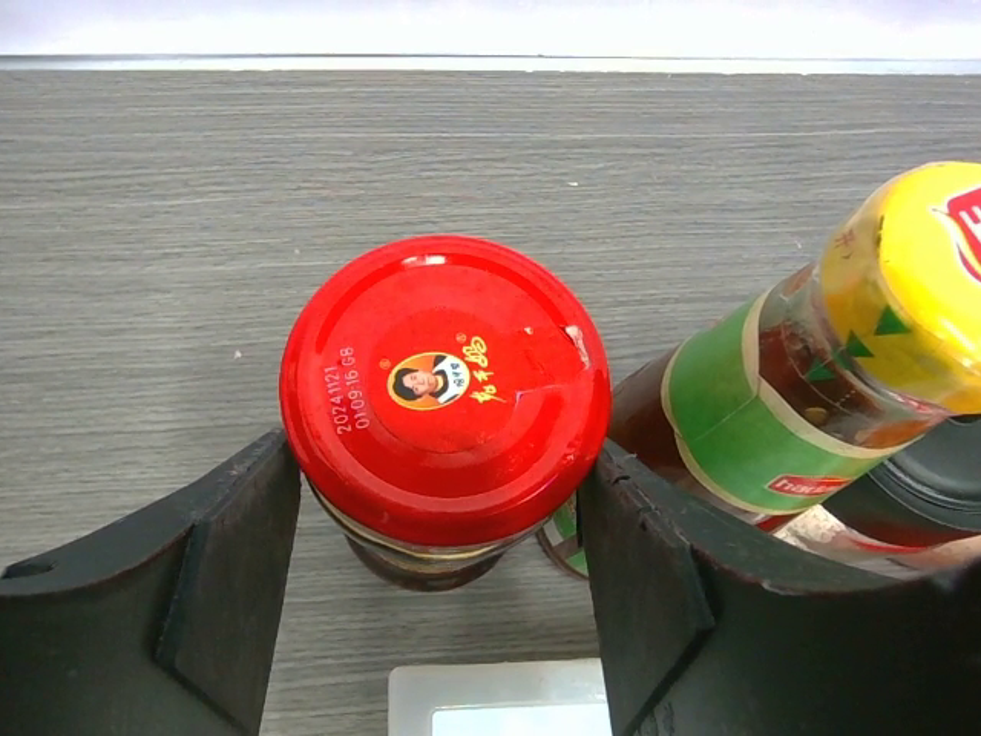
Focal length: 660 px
need width of the dark jar at column 445, row 371
a) 4cm
b) 6cm
c) 3cm
Answer: b) 6cm
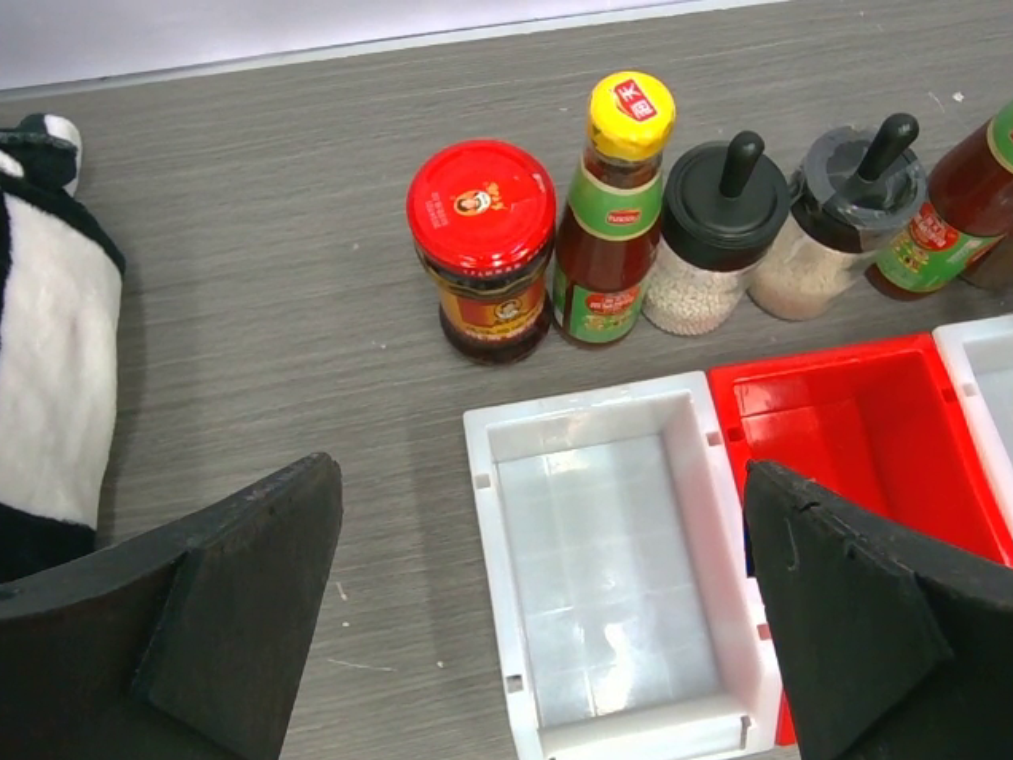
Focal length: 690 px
need width of the red-lidded dark jar
a) 6cm
b) 4cm
Answer: a) 6cm
